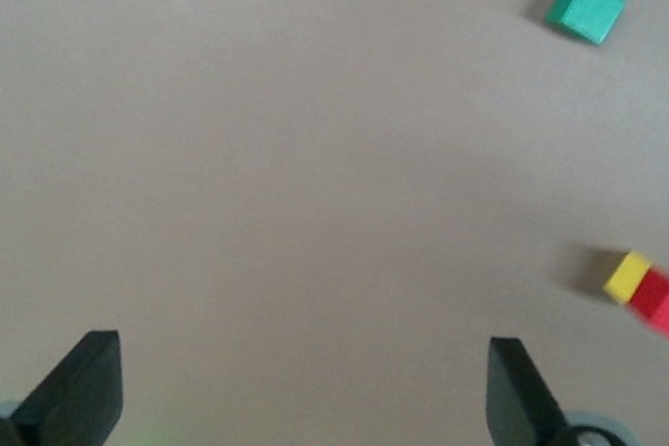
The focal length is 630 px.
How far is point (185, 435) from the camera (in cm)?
72.7
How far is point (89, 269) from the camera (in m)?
0.685
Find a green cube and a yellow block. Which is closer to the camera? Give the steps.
Green cube: at (587, 10), depth ≈ 60.4 cm
Yellow block: at (626, 277), depth ≈ 69.3 cm
Comparison: 60.4 < 69.3
Answer: green cube
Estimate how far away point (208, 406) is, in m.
0.721
